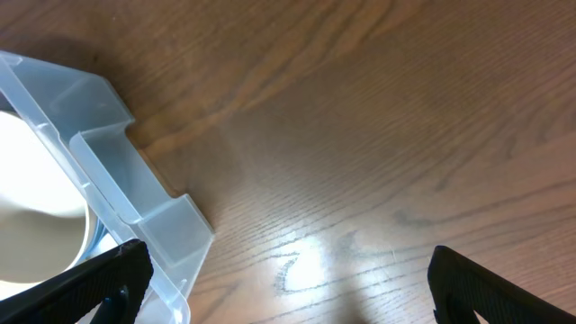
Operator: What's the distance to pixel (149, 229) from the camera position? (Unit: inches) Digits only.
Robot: 10.1
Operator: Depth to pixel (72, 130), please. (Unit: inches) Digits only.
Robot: 9.5
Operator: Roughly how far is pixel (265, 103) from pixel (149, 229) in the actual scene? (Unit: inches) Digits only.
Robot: 6.6
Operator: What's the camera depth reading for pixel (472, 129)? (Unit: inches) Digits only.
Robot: 11.8
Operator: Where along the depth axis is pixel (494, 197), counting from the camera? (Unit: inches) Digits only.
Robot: 12.4
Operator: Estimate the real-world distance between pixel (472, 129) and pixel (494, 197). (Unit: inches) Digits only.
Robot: 3.2
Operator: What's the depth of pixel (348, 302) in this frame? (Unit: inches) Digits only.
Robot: 14.1
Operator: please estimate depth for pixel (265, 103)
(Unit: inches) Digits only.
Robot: 12.4
